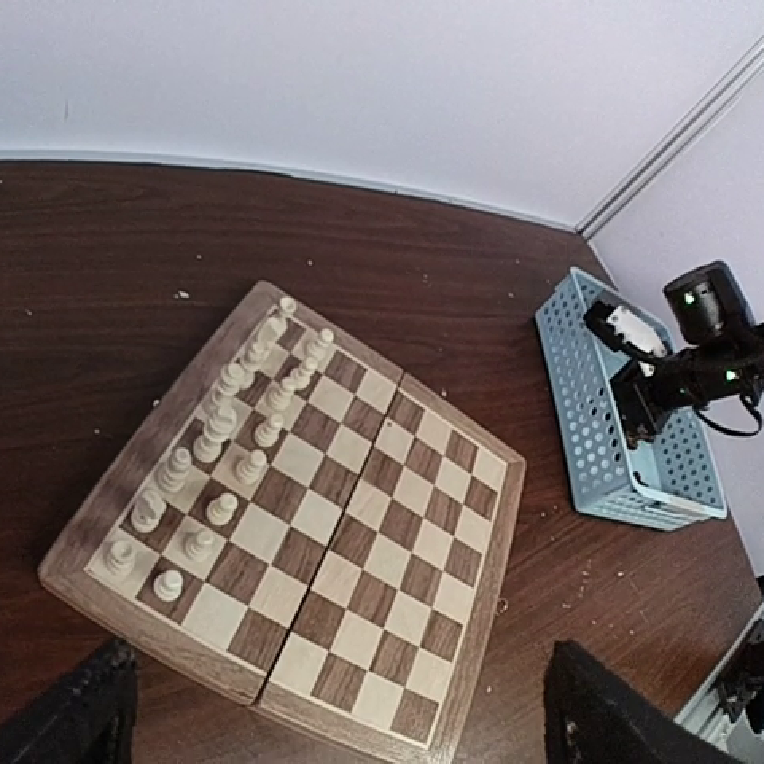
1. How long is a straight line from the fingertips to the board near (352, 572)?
about 25.5 centimetres
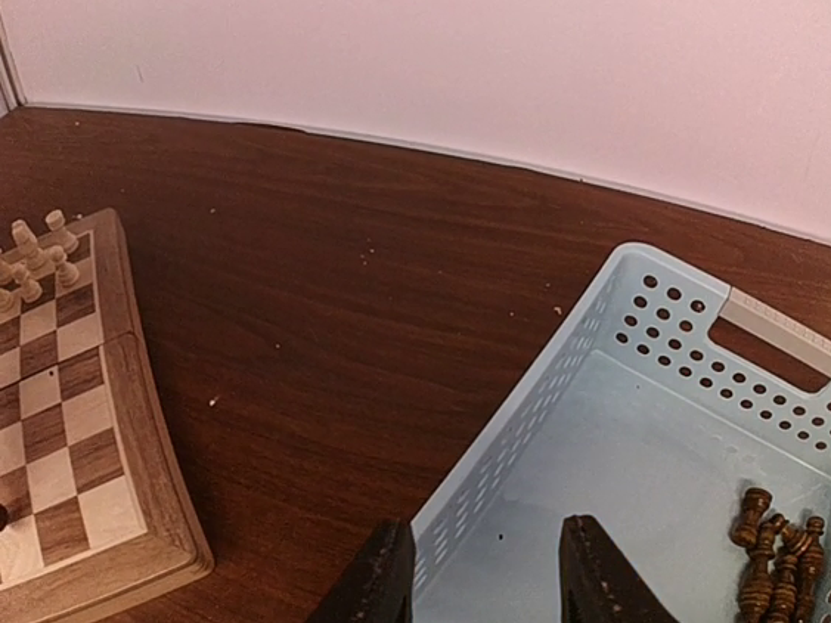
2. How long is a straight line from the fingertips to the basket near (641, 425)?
about 20.4 centimetres
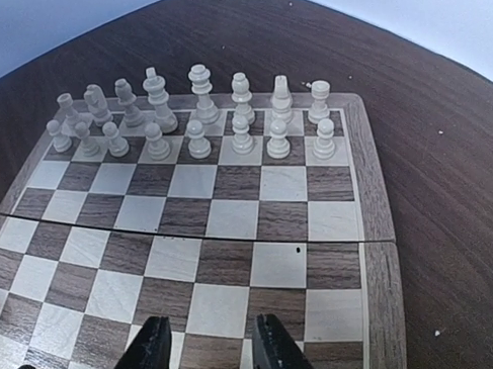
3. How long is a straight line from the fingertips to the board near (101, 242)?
about 13.5 centimetres
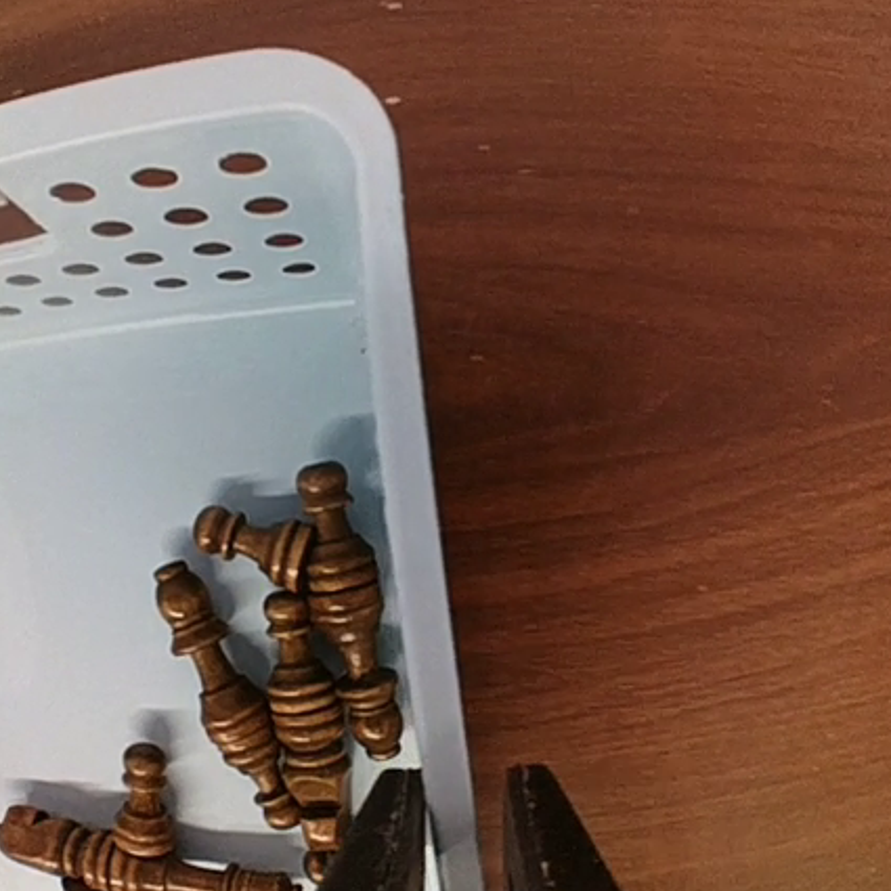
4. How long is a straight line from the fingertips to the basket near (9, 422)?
about 14.6 centimetres
